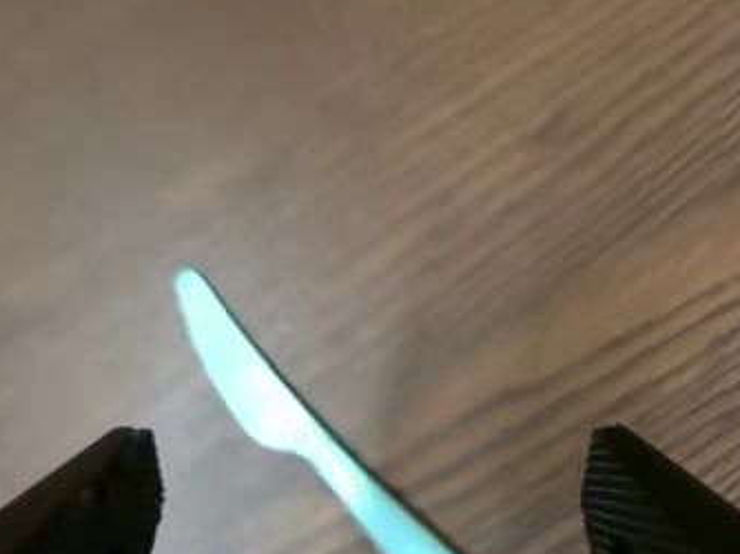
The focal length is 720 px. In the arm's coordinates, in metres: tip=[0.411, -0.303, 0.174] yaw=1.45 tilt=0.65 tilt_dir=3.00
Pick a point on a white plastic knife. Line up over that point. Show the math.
White plastic knife: at (271, 411)
Where the gripper would land: (355, 390)
Gap right in the picture: about -0.032 m
Gap up in the picture: about -0.008 m
Picture right, in the arm's axes = (cos(yaw), sin(yaw)) = (cos(1.45), sin(1.45)) = (0.121, 0.993)
Picture up, in the arm's axes = (-sin(yaw), cos(yaw)) = (-0.993, 0.121)
Move = gap right * picture right + gap up * picture up = -0.032 * (0.121, 0.993) + (-0.008) * (-0.993, 0.121) = (0.004, -0.033) m
Target = tip + move = (0.411, -0.303) + (0.004, -0.033) = (0.415, -0.336) m
Length of the move = sqrt(0.004^2 + (-0.033)^2) = 0.033 m
Lined up to begin with (within 0.02 m)? 0.033 >= 0.02, so no
